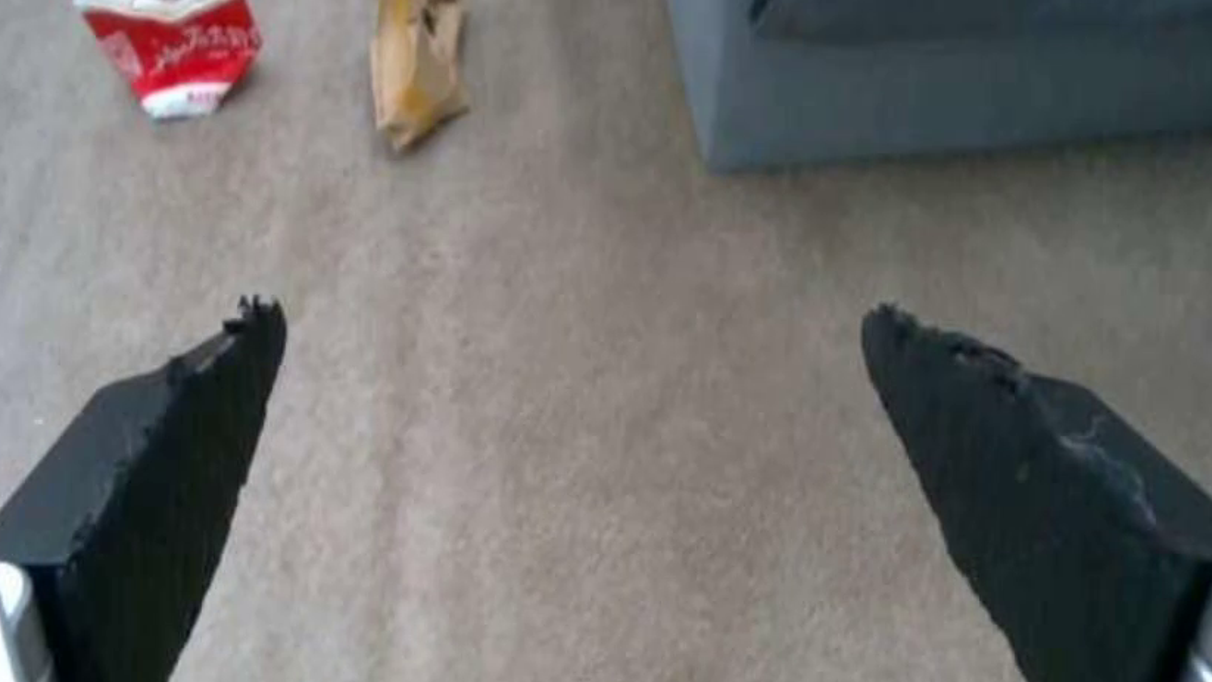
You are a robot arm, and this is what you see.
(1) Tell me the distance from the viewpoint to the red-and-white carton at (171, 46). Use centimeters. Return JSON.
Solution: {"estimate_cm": 67.0}
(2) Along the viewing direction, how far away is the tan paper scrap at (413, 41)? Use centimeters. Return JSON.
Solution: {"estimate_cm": 61.4}
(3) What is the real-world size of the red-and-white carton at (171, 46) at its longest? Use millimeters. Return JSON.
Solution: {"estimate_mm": 151}
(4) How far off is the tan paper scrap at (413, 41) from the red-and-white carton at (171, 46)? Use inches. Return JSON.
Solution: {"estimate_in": 9.5}
